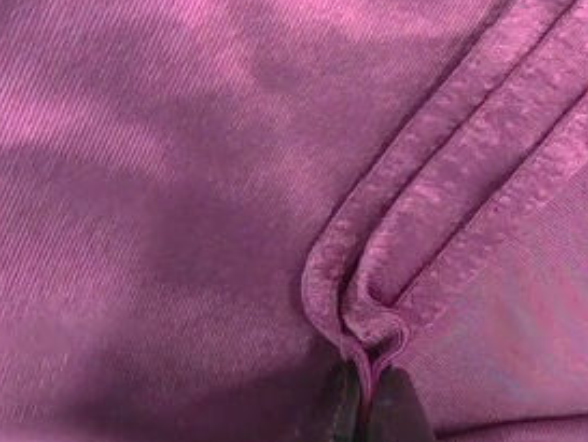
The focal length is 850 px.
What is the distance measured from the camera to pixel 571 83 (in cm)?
12.8

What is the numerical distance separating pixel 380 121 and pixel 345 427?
4.8 cm

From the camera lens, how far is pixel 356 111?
0.13 m

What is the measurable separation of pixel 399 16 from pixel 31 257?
65 millimetres

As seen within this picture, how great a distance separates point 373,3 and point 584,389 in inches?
3.16

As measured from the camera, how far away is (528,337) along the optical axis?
14.5cm

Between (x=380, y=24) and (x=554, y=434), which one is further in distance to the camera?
(x=554, y=434)

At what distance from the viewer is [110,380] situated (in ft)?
0.46

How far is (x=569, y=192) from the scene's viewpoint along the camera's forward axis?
5.34 inches

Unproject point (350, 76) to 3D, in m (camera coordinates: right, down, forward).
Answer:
(0.009, -0.021, 0.127)

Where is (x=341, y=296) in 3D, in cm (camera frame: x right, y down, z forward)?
(0.8, 1.2, 14.0)

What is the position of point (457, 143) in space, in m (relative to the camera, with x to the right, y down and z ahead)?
(0.025, -0.012, 0.130)

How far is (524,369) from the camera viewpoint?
148 millimetres

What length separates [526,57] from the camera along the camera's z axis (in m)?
0.13

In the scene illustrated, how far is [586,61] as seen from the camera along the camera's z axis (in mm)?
127

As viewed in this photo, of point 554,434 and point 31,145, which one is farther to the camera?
point 554,434

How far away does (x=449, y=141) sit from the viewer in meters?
0.13

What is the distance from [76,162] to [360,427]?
0.06 meters

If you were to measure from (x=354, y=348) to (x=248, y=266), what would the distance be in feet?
0.07

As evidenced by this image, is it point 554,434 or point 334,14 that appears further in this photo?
point 554,434

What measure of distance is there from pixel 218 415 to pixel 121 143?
0.05 meters
